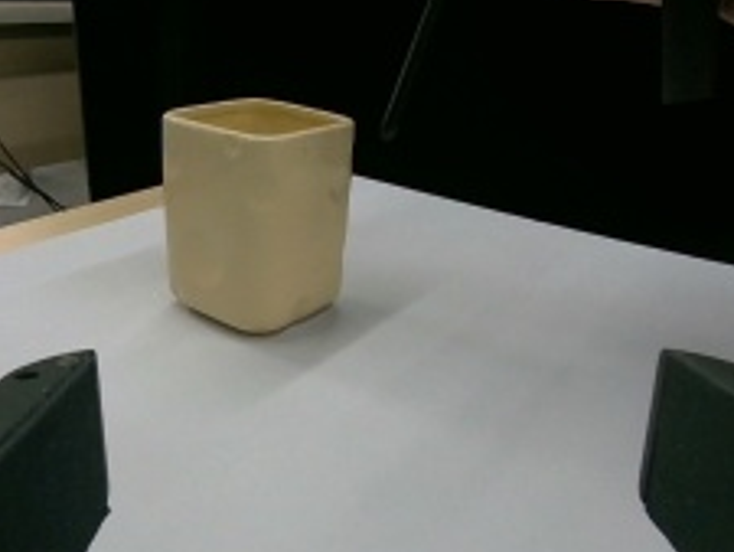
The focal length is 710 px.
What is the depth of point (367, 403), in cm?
34.3
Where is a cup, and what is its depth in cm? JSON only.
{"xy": [256, 151], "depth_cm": 33.8}
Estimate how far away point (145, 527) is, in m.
0.26
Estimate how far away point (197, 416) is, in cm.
32.4
